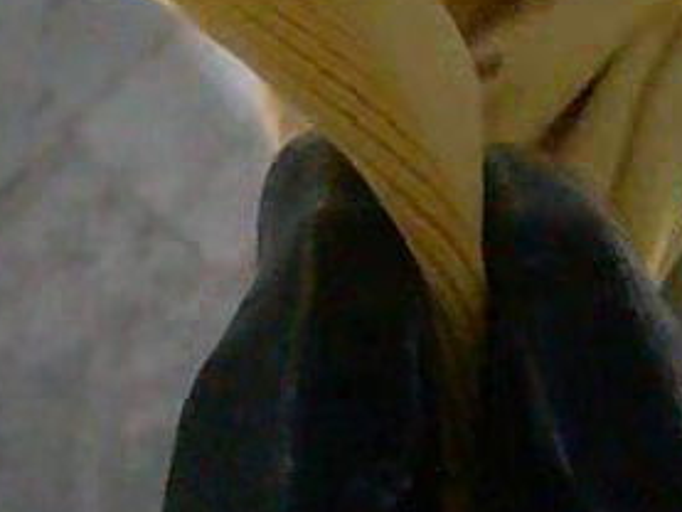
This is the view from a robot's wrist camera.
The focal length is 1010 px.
Q: the depth at the point at (x=94, y=429)?
A: about 0.768 m
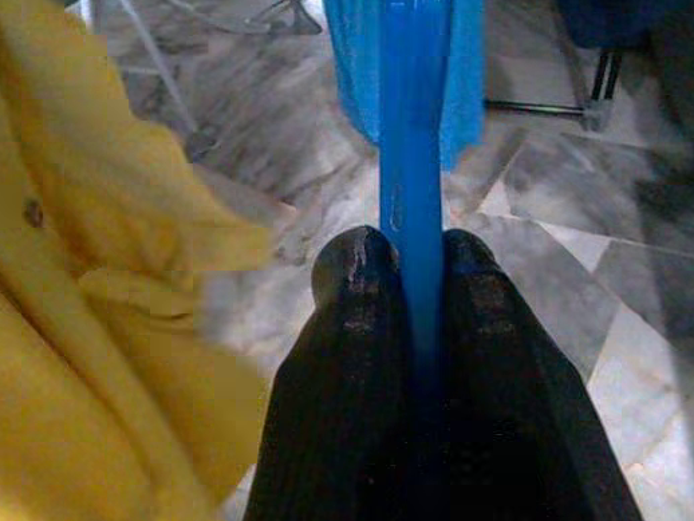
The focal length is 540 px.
Q: the depth at the point at (x=367, y=355)?
A: about 0.064 m
